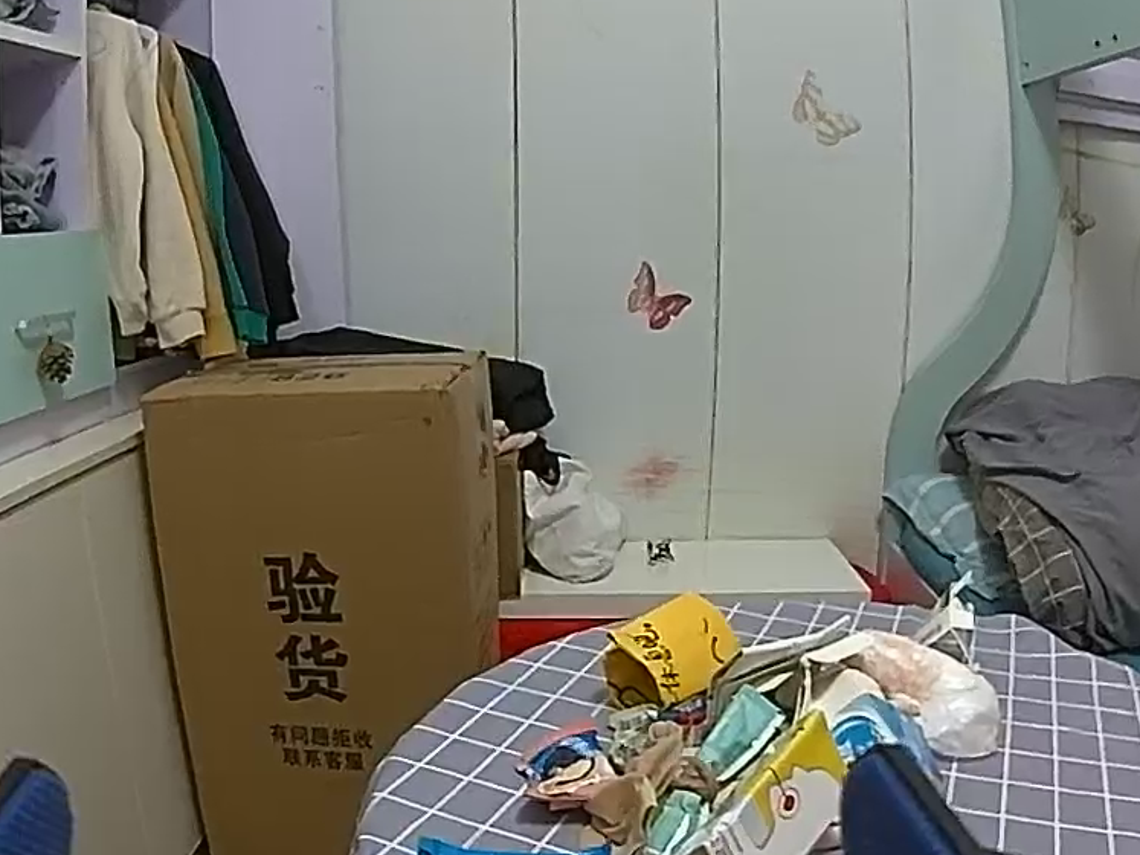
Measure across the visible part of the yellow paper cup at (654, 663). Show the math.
Physical size ≈ 9.3 cm
Opposite edges: (607, 687), (729, 626)
Size in pixels = √((729 − 607)² + (687 − 626)²) = 136 px
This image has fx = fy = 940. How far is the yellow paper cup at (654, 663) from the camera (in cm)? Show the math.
Depth = focal length × physical size / size in pixels = 940 × 9.3 / 136 = 64.3 cm
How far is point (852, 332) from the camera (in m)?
1.75
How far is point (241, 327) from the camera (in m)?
1.46
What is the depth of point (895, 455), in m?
1.78
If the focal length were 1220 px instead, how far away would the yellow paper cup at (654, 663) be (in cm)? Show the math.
Depth = focal length × physical size / size in pixels = 1220 × 9.3 / 136 = 83.4 cm
